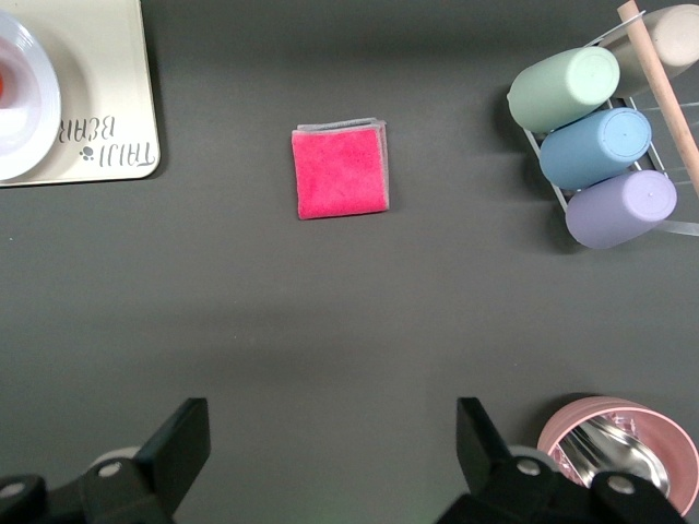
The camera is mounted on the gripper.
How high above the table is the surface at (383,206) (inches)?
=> 0.6 in
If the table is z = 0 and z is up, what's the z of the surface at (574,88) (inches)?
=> 5.7 in
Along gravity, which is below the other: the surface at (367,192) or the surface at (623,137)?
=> The surface at (367,192)
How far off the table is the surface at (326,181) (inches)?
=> 0.8 in
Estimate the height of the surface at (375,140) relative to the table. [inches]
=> 0.8 in
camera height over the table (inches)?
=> 22.7 in
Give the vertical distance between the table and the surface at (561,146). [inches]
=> 3.6 in
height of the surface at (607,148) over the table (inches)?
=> 5.7 in
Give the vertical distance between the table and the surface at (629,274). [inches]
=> 0.0 in
